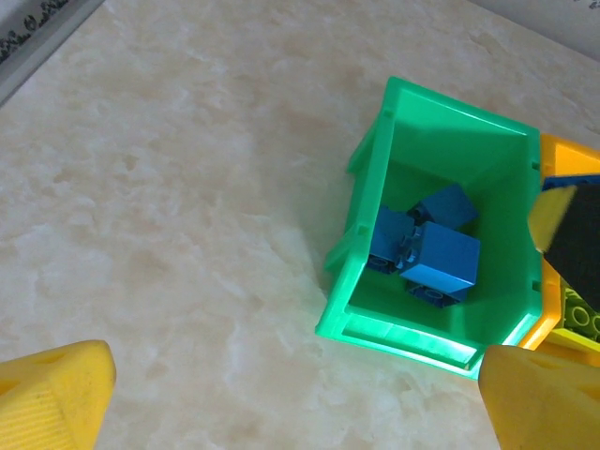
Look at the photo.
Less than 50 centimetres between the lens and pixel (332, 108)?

Yes

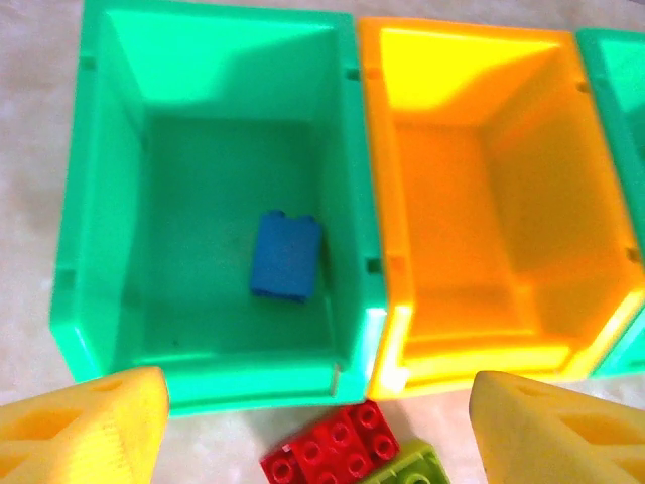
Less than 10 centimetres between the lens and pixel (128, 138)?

No

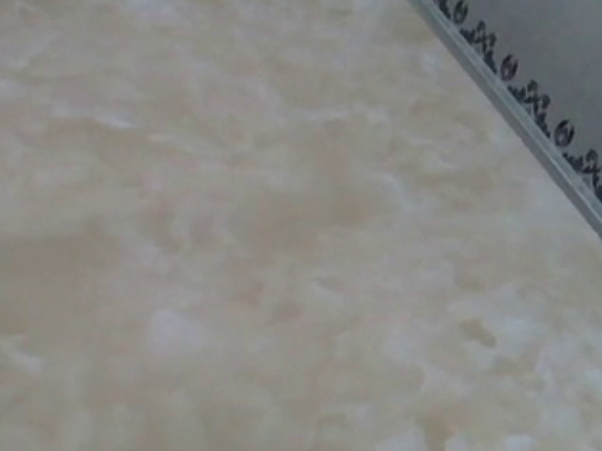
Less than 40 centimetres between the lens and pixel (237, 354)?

Yes

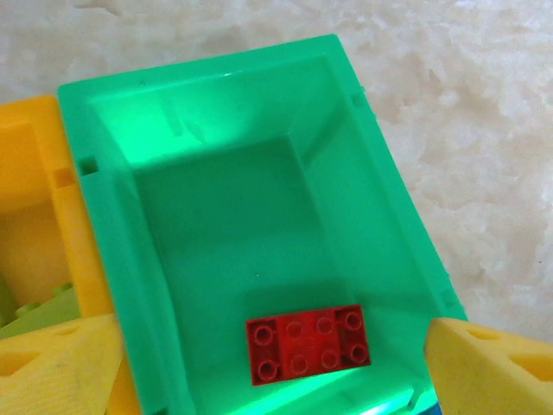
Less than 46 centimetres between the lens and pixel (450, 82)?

Yes

